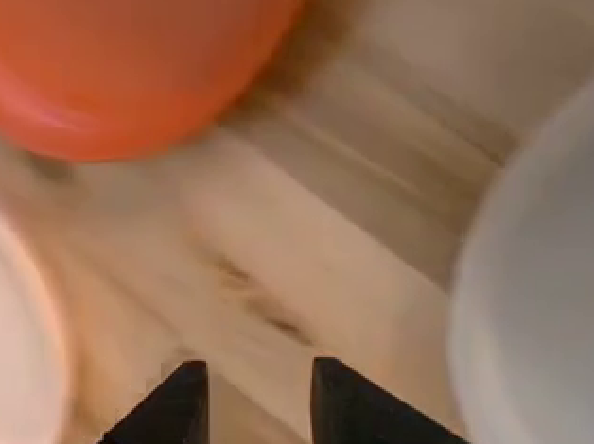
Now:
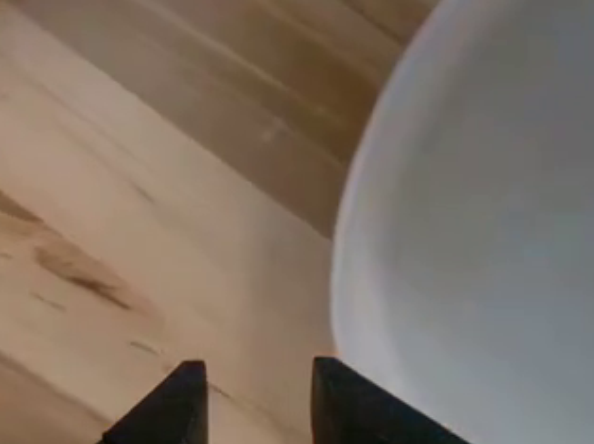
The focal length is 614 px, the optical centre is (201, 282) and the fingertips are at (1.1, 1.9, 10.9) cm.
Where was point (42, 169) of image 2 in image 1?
[256, 245]
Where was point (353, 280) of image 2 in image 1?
[470, 326]
